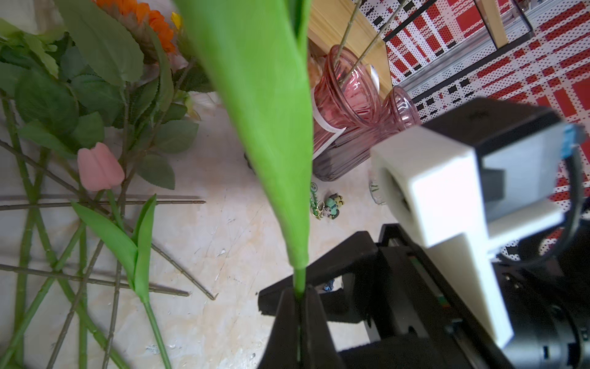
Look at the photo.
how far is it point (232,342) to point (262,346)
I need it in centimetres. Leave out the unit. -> 4.9
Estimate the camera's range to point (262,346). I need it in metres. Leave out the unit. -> 0.304
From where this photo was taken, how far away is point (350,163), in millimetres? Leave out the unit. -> 420
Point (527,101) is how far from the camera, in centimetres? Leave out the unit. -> 55.1
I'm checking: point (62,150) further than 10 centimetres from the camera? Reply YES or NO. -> YES
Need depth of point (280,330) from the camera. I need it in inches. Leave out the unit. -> 2.7
